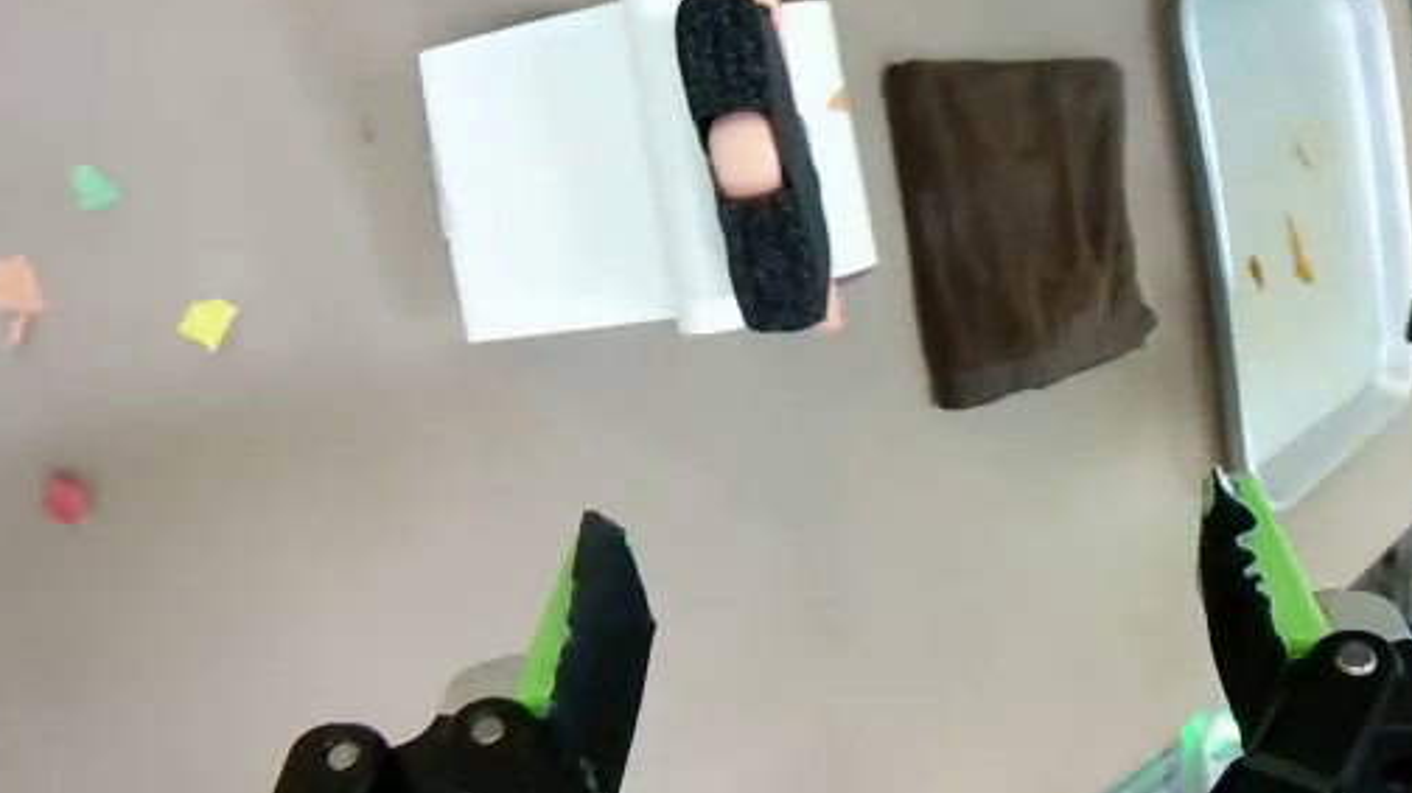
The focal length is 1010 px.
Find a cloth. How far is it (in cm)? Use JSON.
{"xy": [1009, 147], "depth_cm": 49.1}
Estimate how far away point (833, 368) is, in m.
0.43
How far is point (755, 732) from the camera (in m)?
0.41
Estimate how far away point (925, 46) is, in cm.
47.1
